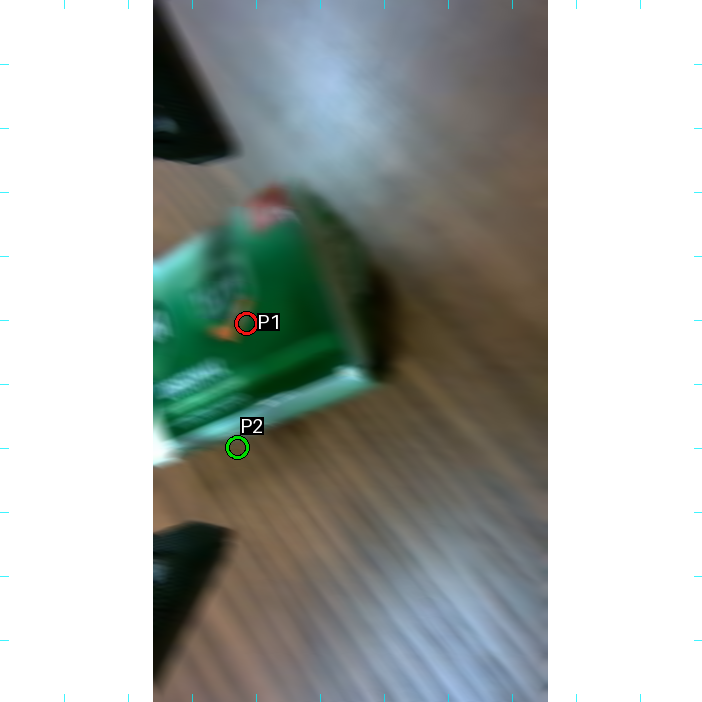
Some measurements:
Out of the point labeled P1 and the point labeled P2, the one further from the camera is the point labeled P2.
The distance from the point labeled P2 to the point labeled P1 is 5.2 centimeters.
